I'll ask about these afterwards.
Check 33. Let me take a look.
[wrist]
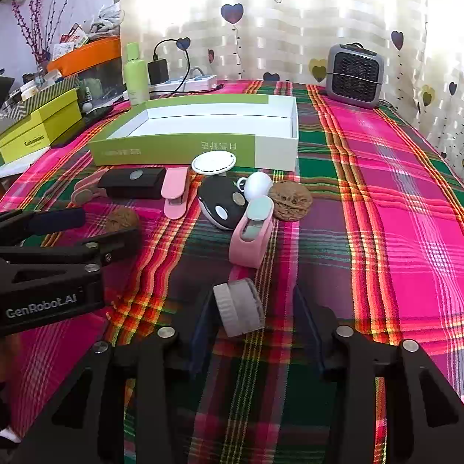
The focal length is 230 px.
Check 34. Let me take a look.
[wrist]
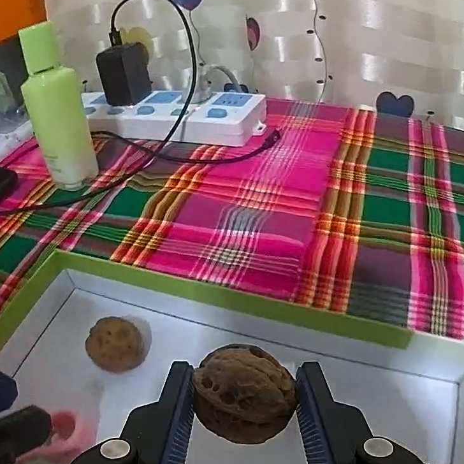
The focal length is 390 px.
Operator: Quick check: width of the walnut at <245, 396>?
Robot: 29 mm
